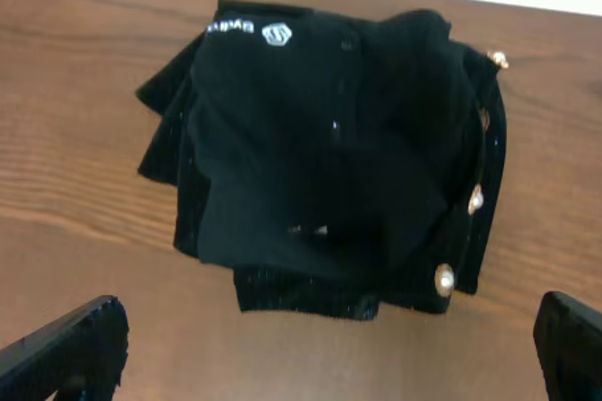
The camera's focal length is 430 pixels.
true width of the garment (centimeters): 33.4
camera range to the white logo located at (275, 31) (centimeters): 35.7
